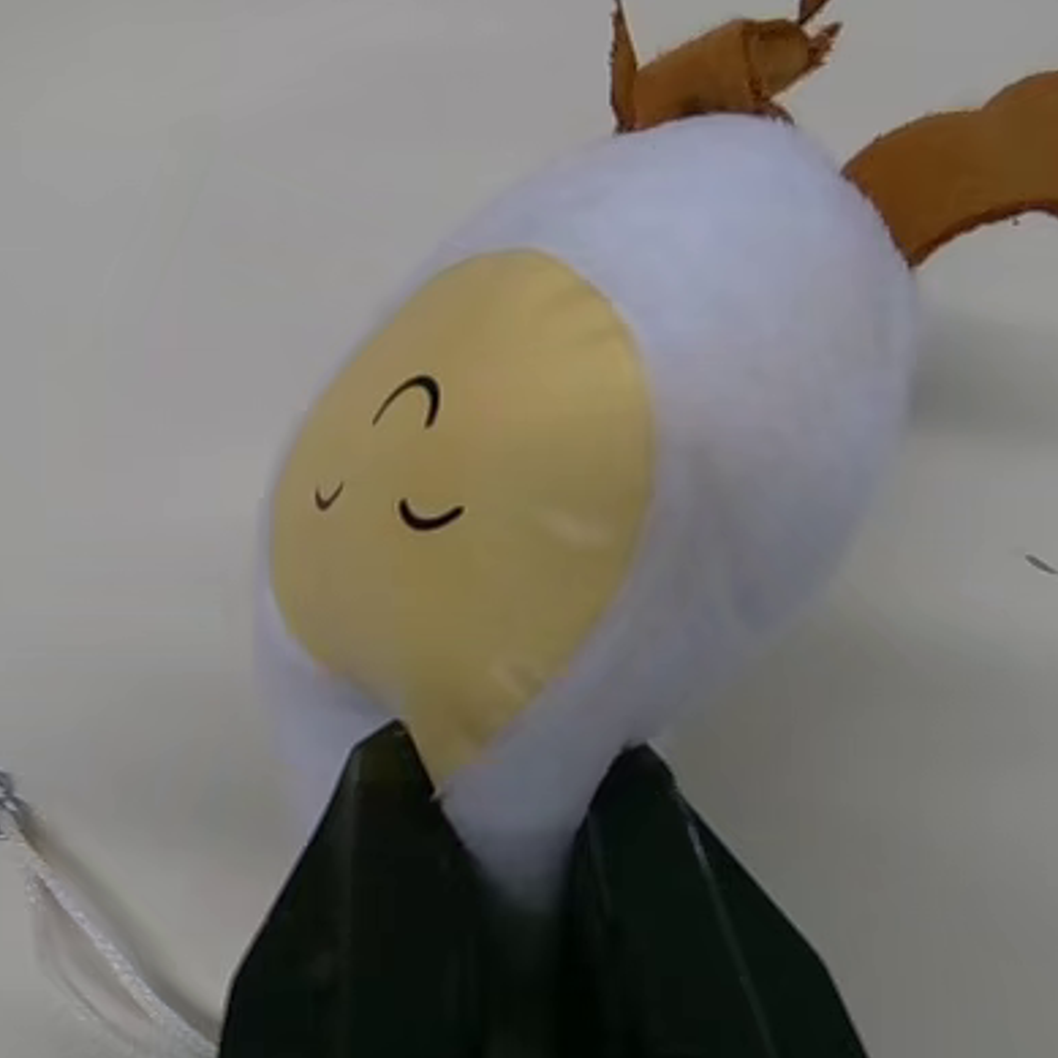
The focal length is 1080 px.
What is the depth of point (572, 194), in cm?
8.5
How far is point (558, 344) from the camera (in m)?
0.076
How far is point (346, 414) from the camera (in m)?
0.094
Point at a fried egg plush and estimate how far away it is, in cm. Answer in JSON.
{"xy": [586, 507], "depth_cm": 7.1}
